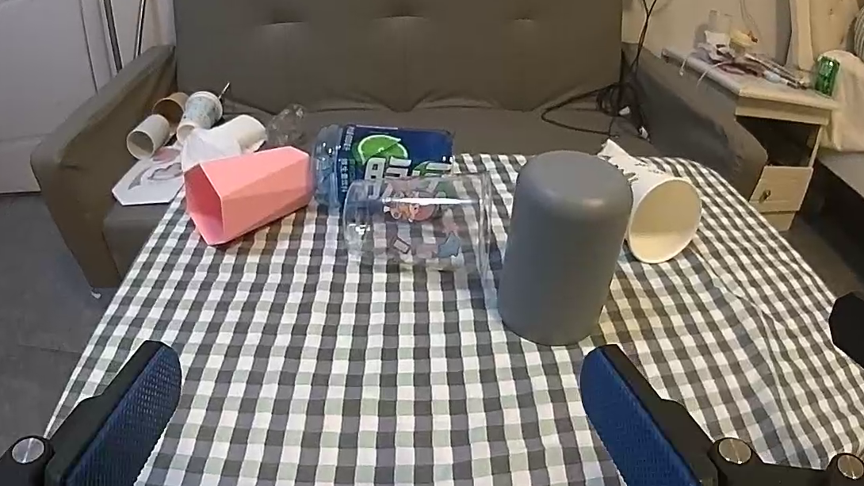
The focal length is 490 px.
A ruler laid along the pink cup located at (232, 197) would read about 4.1 inches.
For the white paper cup located at (153, 132) versus the pink cup located at (232, 197), the deeper object is the white paper cup.
To grasp the pink cup located at (232, 197), the gripper must open about 2.2 inches.
From the viewpoint of this photo, the nightstand located at (787, 139) is 43.6 inches away.
